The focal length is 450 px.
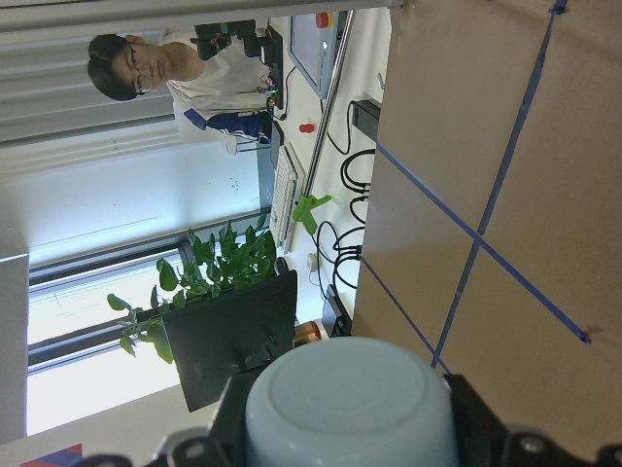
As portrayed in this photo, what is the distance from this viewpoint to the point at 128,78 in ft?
4.476

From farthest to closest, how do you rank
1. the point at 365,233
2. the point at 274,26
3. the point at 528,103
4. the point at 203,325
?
the point at 274,26, the point at 203,325, the point at 365,233, the point at 528,103

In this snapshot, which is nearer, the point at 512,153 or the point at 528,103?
the point at 528,103

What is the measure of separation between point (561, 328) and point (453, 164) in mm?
217

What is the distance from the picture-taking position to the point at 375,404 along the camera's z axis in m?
0.117

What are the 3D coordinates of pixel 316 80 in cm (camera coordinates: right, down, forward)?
(0.7, -32.4, 95.7)

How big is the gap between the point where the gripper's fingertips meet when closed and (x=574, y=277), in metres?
0.360

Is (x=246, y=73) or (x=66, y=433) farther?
(x=66, y=433)

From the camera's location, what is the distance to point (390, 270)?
77.0cm

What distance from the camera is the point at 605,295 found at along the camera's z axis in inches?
15.87

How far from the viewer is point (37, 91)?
3.055 metres

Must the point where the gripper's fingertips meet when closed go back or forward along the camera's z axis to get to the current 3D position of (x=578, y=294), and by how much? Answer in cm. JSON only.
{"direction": "forward", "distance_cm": 27.0}

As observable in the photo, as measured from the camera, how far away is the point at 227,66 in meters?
1.466

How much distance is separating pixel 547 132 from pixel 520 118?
0.034 meters

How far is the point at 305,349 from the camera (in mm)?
144

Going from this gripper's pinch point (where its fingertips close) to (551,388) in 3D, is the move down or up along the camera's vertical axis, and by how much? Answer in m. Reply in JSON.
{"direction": "down", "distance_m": 0.112}

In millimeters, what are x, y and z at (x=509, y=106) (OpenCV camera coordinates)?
(195, -126, 448)

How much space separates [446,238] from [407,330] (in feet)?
0.751

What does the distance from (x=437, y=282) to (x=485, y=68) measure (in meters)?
0.299

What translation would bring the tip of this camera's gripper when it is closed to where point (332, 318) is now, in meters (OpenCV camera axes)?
(0.043, 0.178, 1.094)

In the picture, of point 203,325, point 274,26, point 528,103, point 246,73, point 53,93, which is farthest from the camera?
point 53,93

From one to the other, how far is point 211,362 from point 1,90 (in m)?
2.867

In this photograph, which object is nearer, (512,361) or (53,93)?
(512,361)

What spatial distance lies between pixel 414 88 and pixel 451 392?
504 millimetres

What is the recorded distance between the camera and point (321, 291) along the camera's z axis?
1330mm

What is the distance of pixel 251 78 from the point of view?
4.981 ft

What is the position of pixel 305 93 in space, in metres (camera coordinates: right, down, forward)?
(-0.018, -0.333, 1.080)
